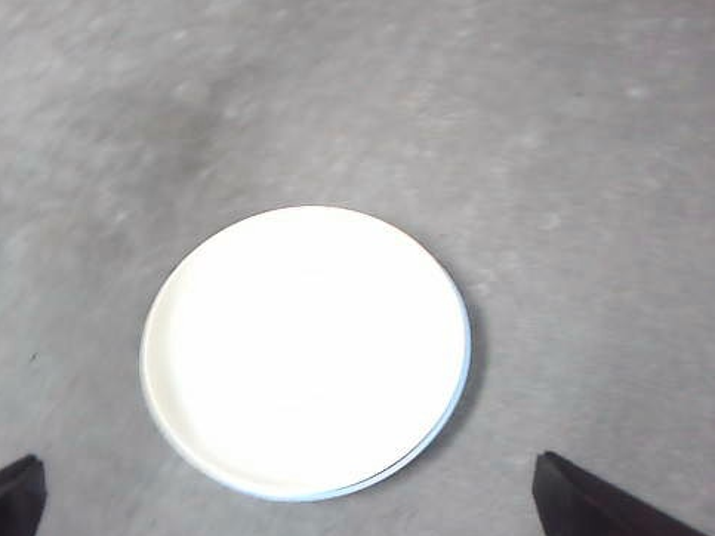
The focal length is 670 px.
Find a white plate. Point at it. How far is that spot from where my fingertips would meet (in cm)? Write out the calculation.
Where the fingertips would meet: pixel (294, 475), depth ≈ 12.3 cm
White plate: pixel (304, 360), depth ≈ 45.0 cm
Ahead = object depth − fingertip depth = 45.0 − 12.3 = 32.7 cm
Right of the fingertips ≈ 0.9 cm
Down from the fingertips ≈ 0.1 cm
Total distance = √(ahead² + right² + down²) = √(32.7² + 0.9² + 0.1²) = 32.7 cm
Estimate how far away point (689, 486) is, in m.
0.361
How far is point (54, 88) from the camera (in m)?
0.667
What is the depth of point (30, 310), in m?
0.520
